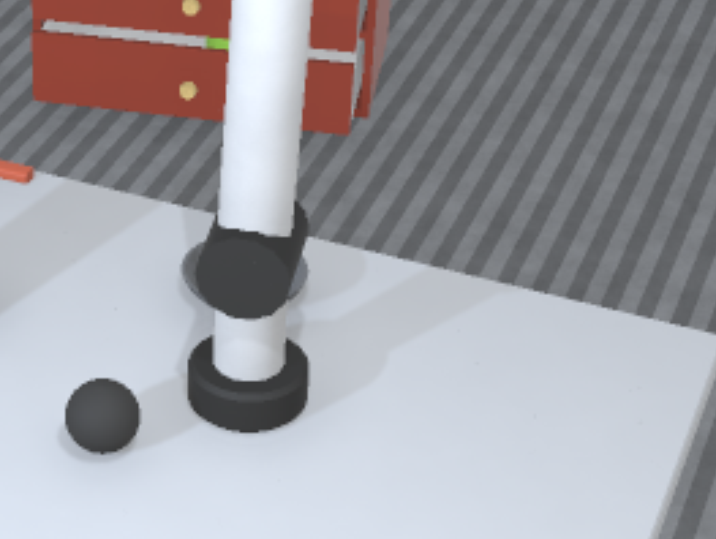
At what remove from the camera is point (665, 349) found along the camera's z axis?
5.334ft

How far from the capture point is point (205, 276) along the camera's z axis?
4.740ft

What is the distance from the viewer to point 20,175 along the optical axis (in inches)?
69.34

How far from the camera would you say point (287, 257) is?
143.7cm
